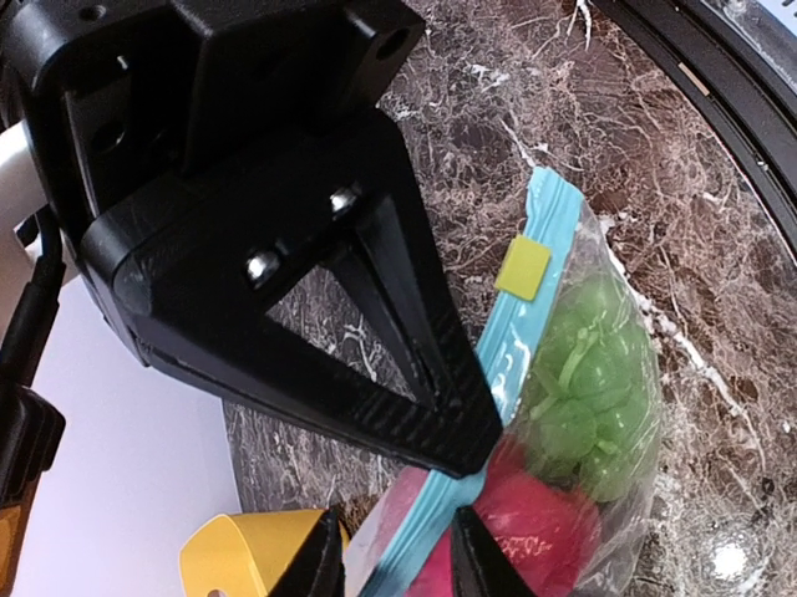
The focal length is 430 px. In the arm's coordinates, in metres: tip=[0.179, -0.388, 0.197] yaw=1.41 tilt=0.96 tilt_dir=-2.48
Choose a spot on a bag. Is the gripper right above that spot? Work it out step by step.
Bag: pixel (554, 534)
Going straight down, the gripper lands at: (398, 526)
Offset right in the image: about 0.020 m
Offset up in the image: about -0.013 m
Image right, in the arm's axes = (cos(yaw), sin(yaw)) = (cos(1.41), sin(1.41)) = (0.160, 0.987)
Image up, in the arm's axes = (-sin(yaw), cos(yaw)) = (-0.987, 0.160)
Move = offset right * image right + offset up * image up = 0.020 * (0.160, 0.987) + (-0.013) * (-0.987, 0.160) = (0.016, 0.018) m
New position = tip + move = (0.179, -0.388) + (0.016, 0.018) = (0.195, -0.370) m
Distance to move = sqrt(0.016^2 + 0.018^2) = 0.024 m
Lined up (within 0.02 m)? 0.024 >= 0.02, so no
